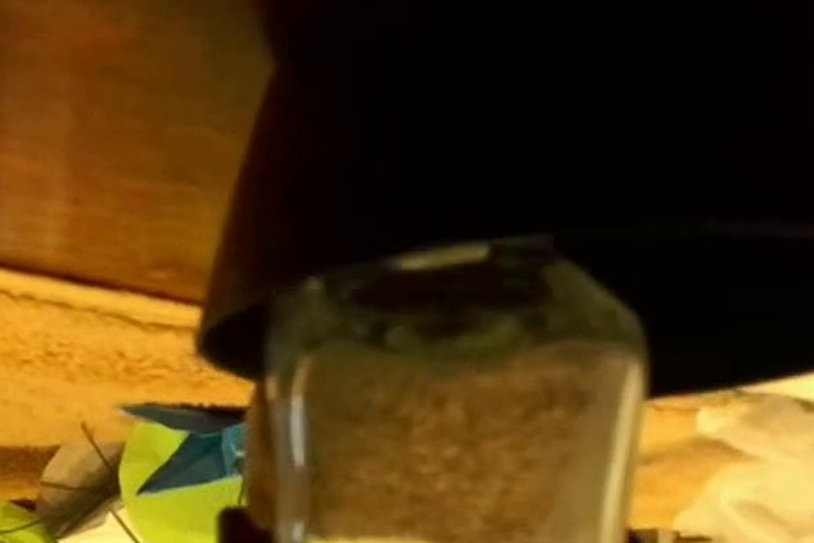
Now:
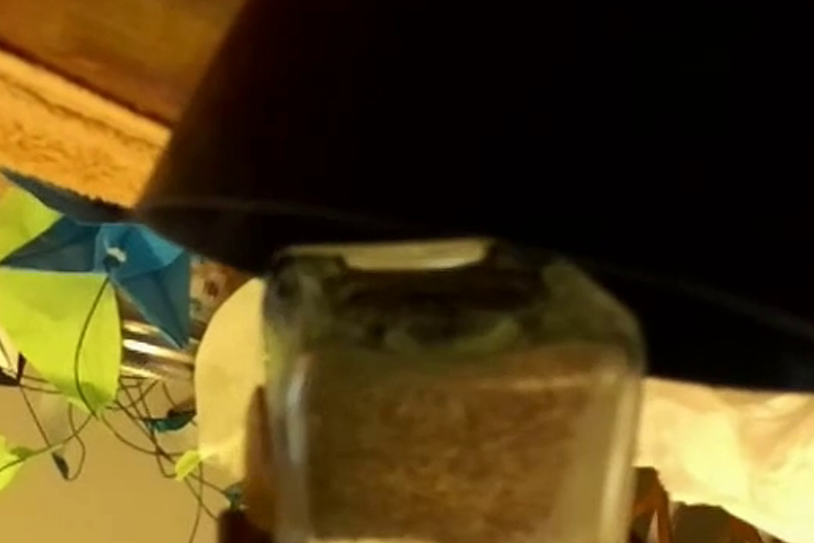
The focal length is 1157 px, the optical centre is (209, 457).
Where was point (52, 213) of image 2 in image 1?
[178, 434]
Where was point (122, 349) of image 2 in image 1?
out of view
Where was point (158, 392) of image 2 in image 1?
out of view
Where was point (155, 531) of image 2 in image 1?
out of view
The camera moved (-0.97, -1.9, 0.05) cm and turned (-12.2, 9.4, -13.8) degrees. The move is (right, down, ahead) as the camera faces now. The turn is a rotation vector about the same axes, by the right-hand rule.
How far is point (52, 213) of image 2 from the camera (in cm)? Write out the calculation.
Match in image 1: (178, 434)
Lens distortion: small
Corrected for the turn = (178, 434) rotated by (12.2, -9.4, 13.8) degrees = (20, 151)
Disparity in y = 151 − 213 = -62 px
Pixels from centre = 151 − 457 = -306 px
Depth = (focal length × move down − pixels from centre × move ahead) / disparity = (1157 × (-1.9) − (-306) × 0.05) / (-62) = (-2198.3 − (-15.3)) / (-62) = -2183 / (-62) = 35.2 cm
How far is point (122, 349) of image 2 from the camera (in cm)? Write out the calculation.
Match in image 1: out of view, so can't triangulate
Depth ≈ 37.8 cm
